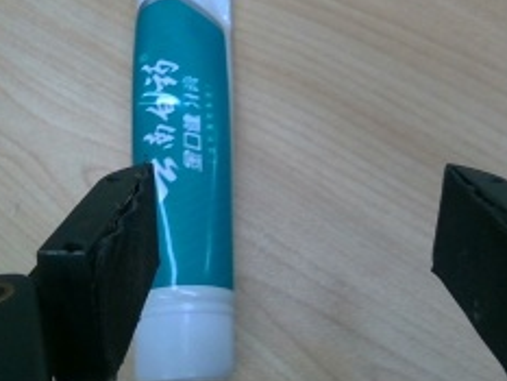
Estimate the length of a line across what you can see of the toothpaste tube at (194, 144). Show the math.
Physical span ≈ 3.2 cm
Edge pixels: (133, 144), (231, 144)
Span in pixels = 231 - 133 = 98 px
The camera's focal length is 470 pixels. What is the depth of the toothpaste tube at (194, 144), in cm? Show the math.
Depth = focal length · physical span / span in pixels = 470 · 3.2 / 98 = 15.3 cm
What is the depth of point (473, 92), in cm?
18.7
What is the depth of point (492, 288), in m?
0.080
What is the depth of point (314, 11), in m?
0.201
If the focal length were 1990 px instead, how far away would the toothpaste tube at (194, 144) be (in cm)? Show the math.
Depth = focal length · physical span / span in pixels = 1990 · 3.2 / 98 = 65.0 cm
